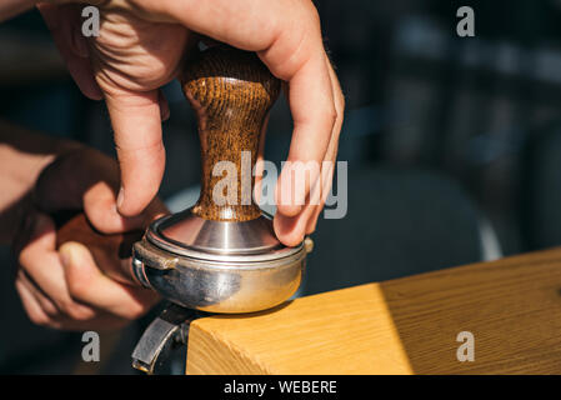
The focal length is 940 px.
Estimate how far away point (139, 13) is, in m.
0.35
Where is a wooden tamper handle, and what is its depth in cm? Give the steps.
Pixel: (229, 126)
Edges: (228, 220), (229, 48)
Size in pixels = √((229 - 228)² + (220 - 48)²) = 172 px
True size ≈ 6.9 cm
Depth = focal length × true size / size in pixels = 940 × 6.9 / 172 = 37.7 cm
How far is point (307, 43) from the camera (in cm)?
36.9
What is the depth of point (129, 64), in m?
0.37
